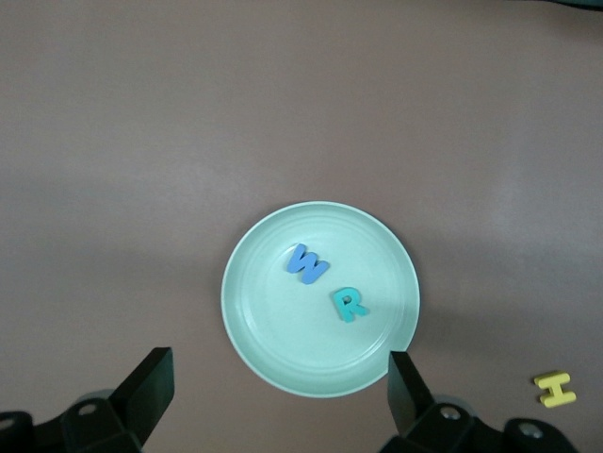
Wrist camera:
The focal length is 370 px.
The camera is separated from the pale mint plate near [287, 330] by 39.2 cm.
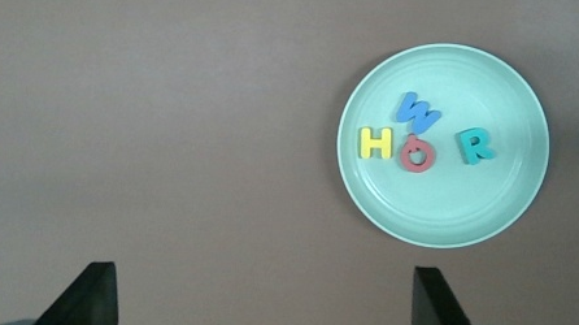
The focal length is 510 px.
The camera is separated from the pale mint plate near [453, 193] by 50.8 cm.
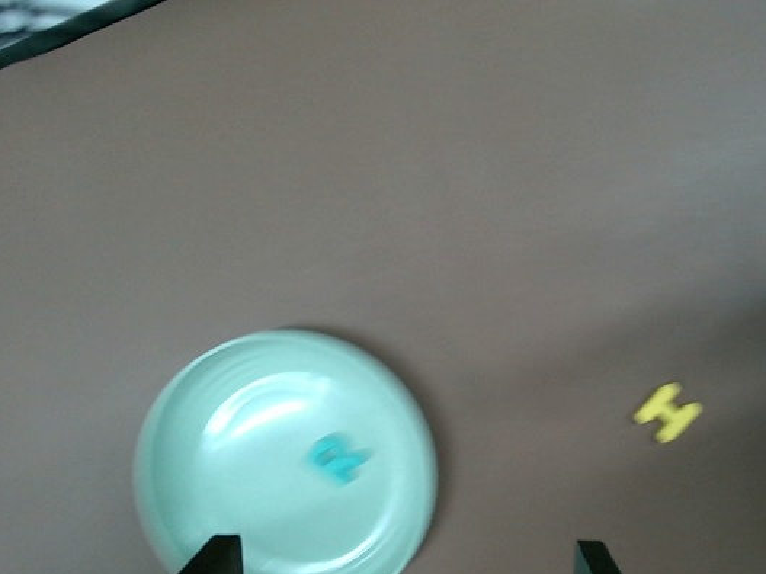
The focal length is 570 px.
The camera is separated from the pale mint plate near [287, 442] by 39.8 cm.
